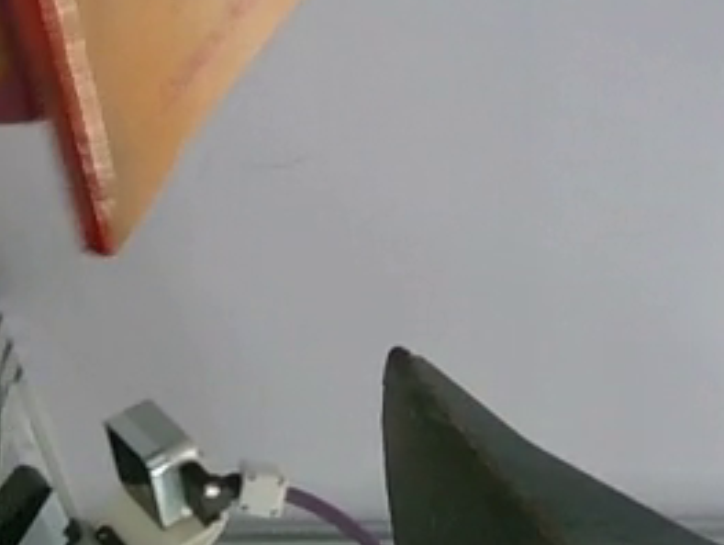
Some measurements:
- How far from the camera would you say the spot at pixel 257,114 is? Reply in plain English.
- The camera is 0.704 m from the spot at pixel 257,114.
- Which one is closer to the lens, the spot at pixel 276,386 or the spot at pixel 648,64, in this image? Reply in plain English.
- The spot at pixel 648,64 is closest.
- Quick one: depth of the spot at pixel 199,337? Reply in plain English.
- 0.836 m, roughly.
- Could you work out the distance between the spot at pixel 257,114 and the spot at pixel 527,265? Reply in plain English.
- ~0.225 m
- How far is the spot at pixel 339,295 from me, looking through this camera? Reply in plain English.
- Close to 0.806 m.
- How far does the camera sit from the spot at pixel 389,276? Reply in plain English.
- That's 0.794 m.
